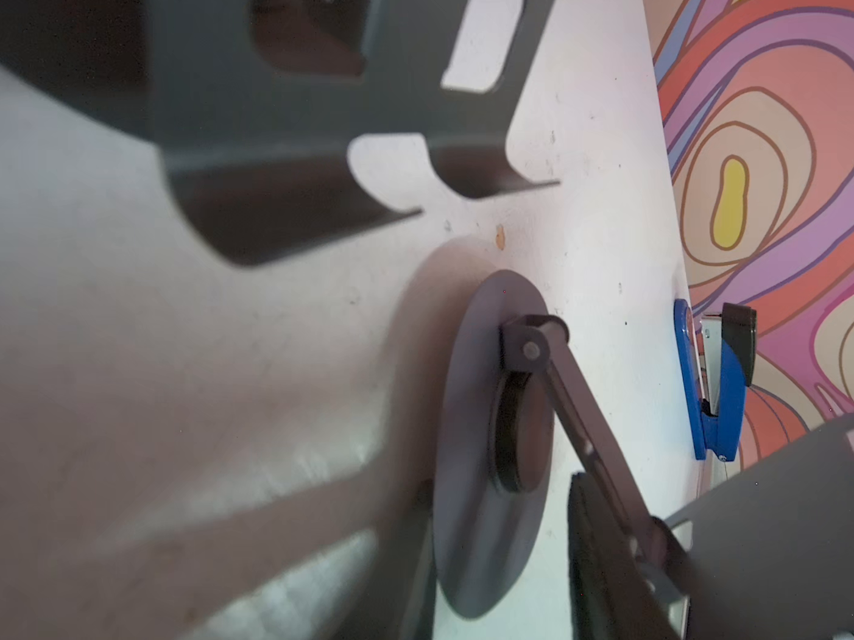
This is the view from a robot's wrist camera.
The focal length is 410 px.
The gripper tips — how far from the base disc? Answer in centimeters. Around 1.6 cm
